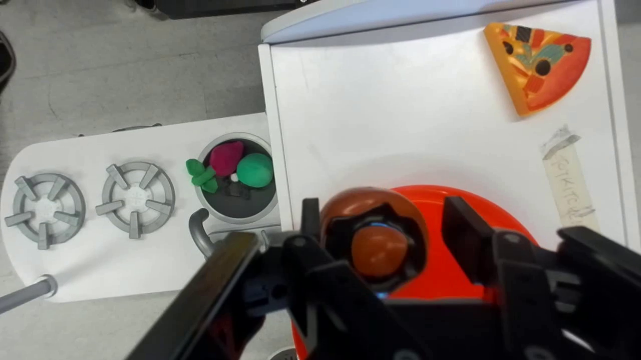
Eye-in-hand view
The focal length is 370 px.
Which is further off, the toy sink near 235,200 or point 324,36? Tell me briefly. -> Looks like the toy sink near 235,200.
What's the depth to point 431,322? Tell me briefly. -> Looks like 8.9cm.
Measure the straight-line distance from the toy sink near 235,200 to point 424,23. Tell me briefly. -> 51.4cm or so.
